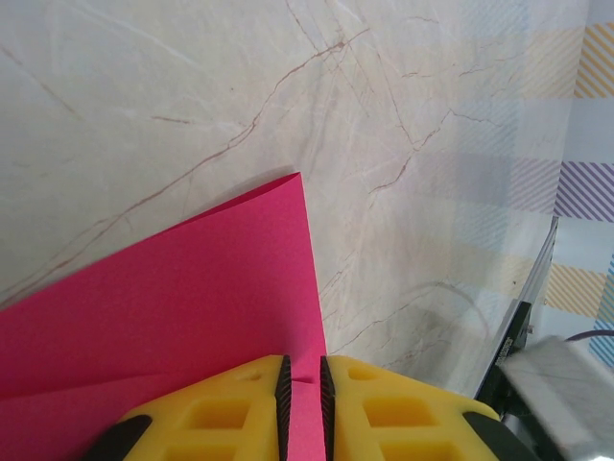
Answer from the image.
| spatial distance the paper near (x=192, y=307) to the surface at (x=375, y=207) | 7.2 centimetres |
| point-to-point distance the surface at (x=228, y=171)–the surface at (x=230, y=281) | 2.3 centimetres |
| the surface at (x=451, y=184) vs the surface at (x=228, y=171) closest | the surface at (x=228, y=171) |
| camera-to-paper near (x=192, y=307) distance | 7.3 centimetres |
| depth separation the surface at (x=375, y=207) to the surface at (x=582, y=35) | 28.2 centimetres |
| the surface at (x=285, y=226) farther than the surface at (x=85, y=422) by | 2.8 centimetres |
